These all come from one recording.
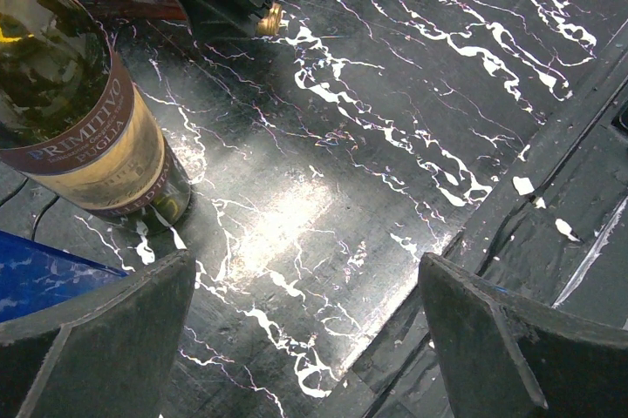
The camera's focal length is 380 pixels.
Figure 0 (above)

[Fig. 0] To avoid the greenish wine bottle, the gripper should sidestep right.
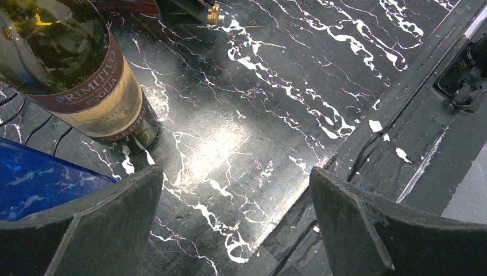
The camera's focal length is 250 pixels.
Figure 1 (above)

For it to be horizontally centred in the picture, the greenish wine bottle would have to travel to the right.
